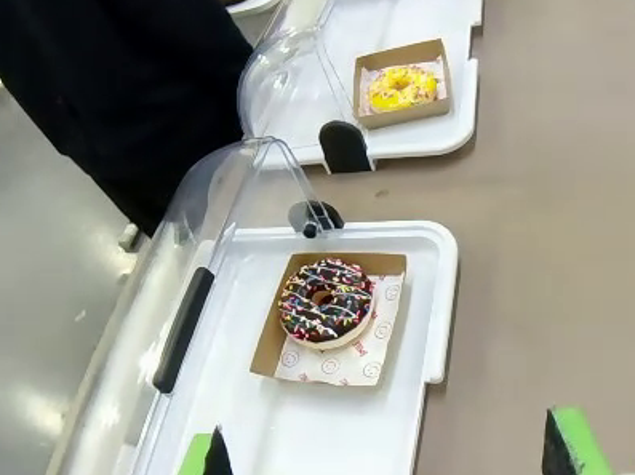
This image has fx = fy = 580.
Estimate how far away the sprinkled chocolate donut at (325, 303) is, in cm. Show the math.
True size ≈ 9.3 cm
Edges: (279, 303), (371, 303)
Size in pixels = 371 − 279 = 92 px
Distance from the camera = focal length × true size ÷ size in pixels = 580 × 9.3 ÷ 92 = 58.6 cm
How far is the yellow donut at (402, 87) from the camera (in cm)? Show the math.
True size ≈ 8.9 cm
Edges: (369, 92), (436, 82)
Size in pixels = √((436 − 369)² + (92 − 82)²) = 68 px
Distance from the camera = focal length × true size ÷ size in pixels = 580 × 8.9 ÷ 68 = 75.9 cm
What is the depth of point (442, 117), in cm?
71.3
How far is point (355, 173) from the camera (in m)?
0.711
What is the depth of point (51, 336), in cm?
203.8
